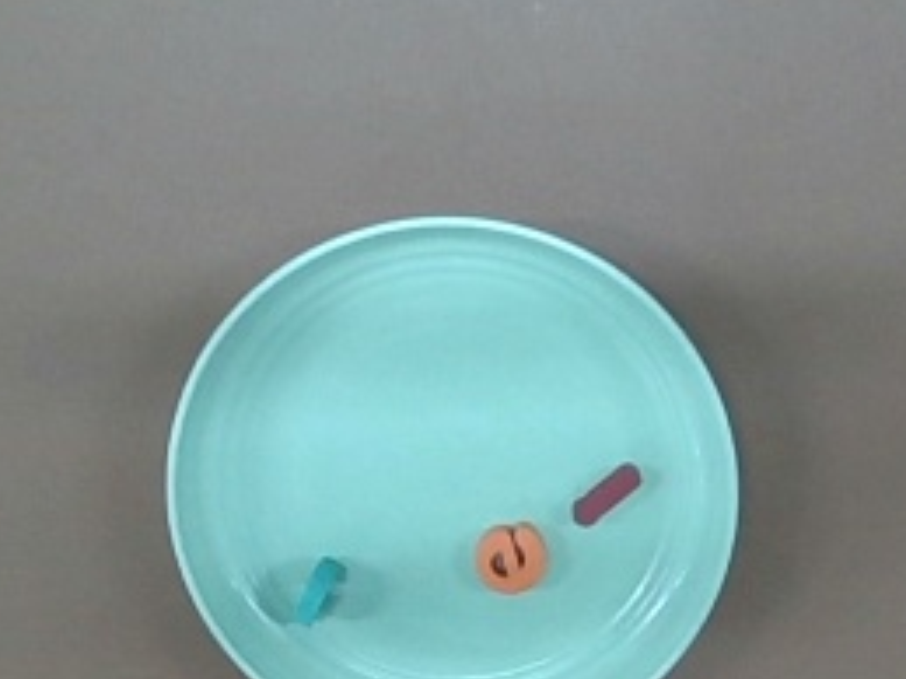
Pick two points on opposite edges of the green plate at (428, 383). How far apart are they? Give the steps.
Actual size ≈ 19.7 cm
Edge pixels: (169, 488), (736, 488)
Size in pixels = 736 - 169 = 567 px
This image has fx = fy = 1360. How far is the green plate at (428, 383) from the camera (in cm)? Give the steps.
Depth = focal length · actual size / size in pixels = 1360 · 19.7 / 567 = 47.3 cm
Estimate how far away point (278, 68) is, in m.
0.452
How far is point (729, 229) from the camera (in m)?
0.467
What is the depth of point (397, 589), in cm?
50.2
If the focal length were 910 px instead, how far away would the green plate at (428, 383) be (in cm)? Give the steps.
Depth = focal length · actual size / size in pixels = 910 · 19.7 / 567 = 31.6 cm
